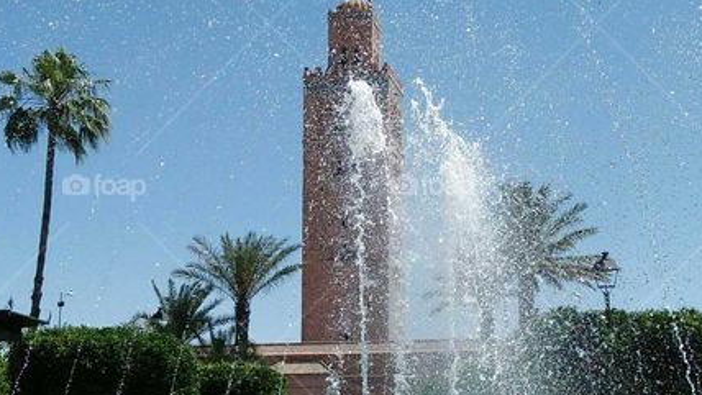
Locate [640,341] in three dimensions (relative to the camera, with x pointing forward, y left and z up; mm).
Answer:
(37647, -10059, -5005)

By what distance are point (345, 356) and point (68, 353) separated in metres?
23.1

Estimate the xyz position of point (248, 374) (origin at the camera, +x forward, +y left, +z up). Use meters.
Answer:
(35.79, 3.29, -5.72)

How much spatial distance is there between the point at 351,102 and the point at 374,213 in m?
29.2

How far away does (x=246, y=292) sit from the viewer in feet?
138

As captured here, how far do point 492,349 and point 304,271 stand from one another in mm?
32583

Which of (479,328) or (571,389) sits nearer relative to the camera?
(479,328)

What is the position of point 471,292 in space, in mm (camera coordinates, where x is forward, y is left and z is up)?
(17049, -1894, -1484)

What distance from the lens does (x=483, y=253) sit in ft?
53.2

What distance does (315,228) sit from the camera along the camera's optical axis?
54.5 m

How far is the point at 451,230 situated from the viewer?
15.6 meters

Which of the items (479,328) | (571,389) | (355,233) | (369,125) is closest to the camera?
(369,125)

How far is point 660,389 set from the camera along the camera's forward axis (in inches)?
1532

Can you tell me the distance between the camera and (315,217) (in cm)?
5461

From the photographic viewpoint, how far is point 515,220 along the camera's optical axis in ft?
120

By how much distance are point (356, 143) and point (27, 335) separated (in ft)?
54.3

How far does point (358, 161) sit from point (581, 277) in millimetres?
24150

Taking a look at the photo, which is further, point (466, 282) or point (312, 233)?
point (312, 233)

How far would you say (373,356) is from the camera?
48.3 meters

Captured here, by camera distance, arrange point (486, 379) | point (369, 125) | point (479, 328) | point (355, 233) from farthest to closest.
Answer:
point (355, 233), point (486, 379), point (479, 328), point (369, 125)

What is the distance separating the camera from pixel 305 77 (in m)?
55.4

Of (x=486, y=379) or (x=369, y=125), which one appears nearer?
(x=369, y=125)

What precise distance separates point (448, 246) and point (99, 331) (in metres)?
17.3
